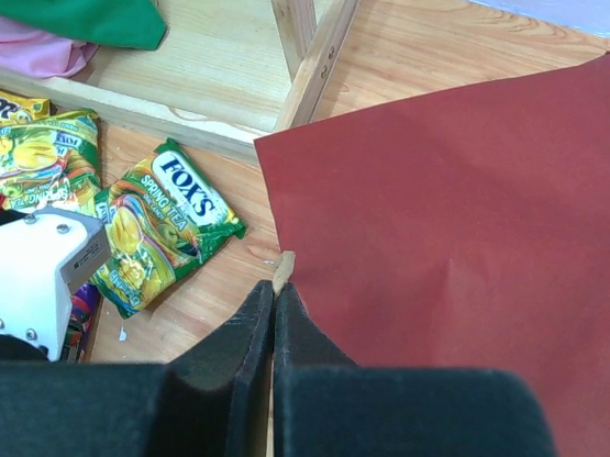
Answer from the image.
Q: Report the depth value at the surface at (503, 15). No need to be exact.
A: 461 millimeters
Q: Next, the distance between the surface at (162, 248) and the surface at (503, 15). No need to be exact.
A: 430 millimeters
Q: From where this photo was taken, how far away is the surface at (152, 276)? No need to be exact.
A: 399 millimeters
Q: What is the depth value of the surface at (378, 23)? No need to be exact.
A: 479 millimeters
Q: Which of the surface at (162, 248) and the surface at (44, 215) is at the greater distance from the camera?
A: The surface at (162, 248)
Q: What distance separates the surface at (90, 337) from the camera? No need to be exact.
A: 415 millimeters
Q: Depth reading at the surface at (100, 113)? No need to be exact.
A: 467 millimeters
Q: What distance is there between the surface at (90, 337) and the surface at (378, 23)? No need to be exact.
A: 452 millimeters
